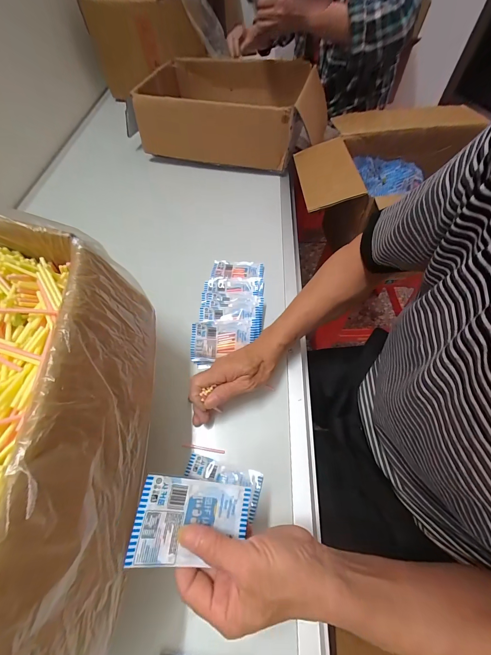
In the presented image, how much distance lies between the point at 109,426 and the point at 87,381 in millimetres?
45

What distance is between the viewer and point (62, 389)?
203mm

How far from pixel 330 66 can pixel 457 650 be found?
155.1cm

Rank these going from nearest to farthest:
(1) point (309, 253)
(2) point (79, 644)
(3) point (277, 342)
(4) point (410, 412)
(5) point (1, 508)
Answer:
1. (5) point (1, 508)
2. (2) point (79, 644)
3. (4) point (410, 412)
4. (3) point (277, 342)
5. (1) point (309, 253)

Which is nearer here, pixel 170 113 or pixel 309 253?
pixel 170 113

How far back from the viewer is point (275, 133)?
88.4 centimetres

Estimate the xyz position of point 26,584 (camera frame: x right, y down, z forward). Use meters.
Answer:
(-0.124, 0.145, 0.151)

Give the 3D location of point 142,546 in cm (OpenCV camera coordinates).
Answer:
(-8.6, 18.3, 22.4)

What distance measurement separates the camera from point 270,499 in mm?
343

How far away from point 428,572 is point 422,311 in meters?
0.247

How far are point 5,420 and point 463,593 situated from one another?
40.2 cm

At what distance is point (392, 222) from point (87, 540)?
1.412 feet

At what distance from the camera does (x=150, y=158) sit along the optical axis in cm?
88.2

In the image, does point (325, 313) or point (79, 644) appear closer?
point (79, 644)

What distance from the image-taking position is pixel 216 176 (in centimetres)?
85.6

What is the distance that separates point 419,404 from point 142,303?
0.334m

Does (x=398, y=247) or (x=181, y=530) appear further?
(x=398, y=247)

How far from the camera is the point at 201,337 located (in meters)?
0.448

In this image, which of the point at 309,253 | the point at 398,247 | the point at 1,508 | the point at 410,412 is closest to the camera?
the point at 1,508

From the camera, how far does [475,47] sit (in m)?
1.670

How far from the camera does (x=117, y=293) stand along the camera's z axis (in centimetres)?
29.3

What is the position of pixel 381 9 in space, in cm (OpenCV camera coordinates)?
(36.3, -84.8, 71.3)

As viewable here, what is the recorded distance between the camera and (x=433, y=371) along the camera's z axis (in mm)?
247
